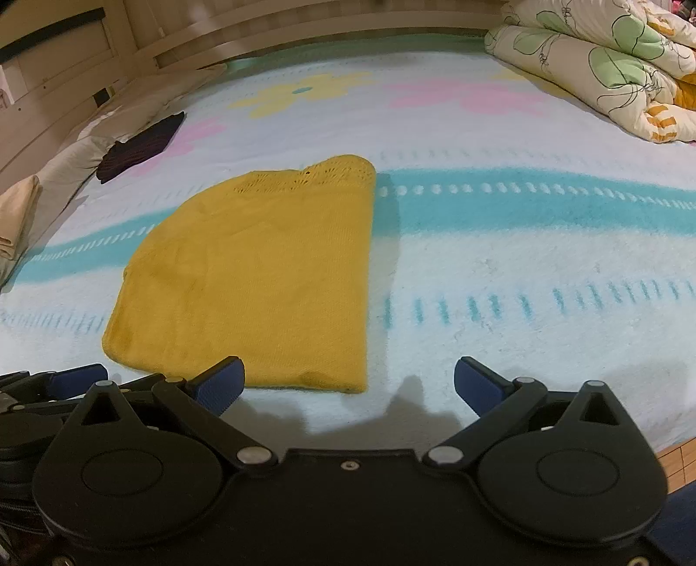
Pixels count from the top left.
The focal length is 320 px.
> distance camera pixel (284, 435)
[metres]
0.15 metres or so.
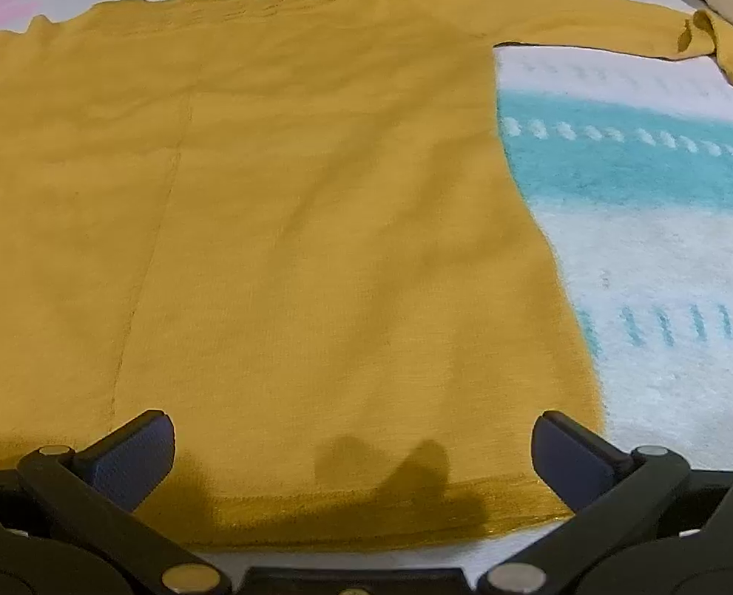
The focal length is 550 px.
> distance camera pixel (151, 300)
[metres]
0.21 metres or so.
